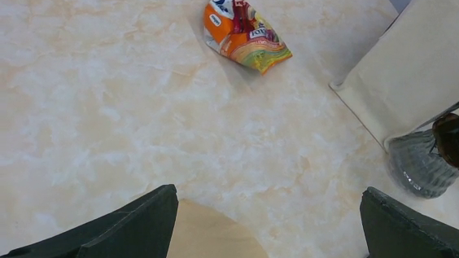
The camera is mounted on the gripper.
Operator: How far ahead, along the approach direction, is the brown paper filter at (216, 257) from the gripper fingers in centimetres?
Robot: About 5.0 cm.
Operator: distance left right from fingers to the brown paper filter at (216, 257) in centimetres?
Robot: Left: 5.3 cm.
